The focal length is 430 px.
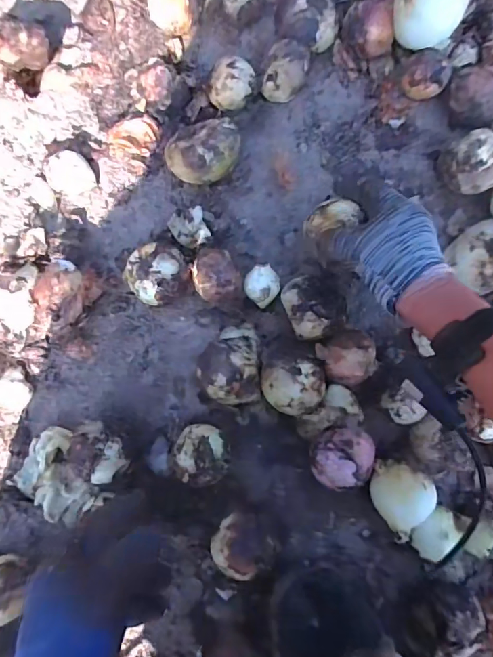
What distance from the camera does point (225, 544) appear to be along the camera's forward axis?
16.02 inches

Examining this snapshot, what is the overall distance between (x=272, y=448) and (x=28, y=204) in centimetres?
36.5

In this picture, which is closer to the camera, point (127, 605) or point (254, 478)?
point (127, 605)

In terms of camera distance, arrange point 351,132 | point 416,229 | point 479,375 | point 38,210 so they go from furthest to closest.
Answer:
point 351,132 → point 38,210 → point 416,229 → point 479,375

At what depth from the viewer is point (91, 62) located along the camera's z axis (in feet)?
1.576

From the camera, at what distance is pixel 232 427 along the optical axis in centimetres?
45.6

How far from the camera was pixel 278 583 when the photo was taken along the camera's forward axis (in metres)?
0.428

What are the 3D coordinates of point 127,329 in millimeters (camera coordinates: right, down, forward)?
(-126, 1, 458)

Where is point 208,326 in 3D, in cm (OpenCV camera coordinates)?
(-4.1, -0.3, 45.6)

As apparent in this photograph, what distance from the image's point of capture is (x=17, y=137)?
0.460 meters

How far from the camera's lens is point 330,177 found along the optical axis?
0.499 meters

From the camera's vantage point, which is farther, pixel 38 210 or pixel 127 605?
pixel 38 210

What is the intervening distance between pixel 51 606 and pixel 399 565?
0.343m

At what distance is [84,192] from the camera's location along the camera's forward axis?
0.462 meters

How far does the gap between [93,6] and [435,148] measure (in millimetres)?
425

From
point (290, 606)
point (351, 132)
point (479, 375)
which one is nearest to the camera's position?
point (479, 375)

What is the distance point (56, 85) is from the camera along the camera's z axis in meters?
0.468

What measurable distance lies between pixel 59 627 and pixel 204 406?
0.740 feet

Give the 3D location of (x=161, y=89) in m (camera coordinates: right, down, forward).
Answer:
(-0.094, -0.263, 0.475)

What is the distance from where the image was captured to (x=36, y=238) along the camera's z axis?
433 millimetres

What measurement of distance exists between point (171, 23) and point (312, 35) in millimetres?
154

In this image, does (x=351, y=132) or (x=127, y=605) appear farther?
(x=351, y=132)

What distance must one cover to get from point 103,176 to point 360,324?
32.9 centimetres
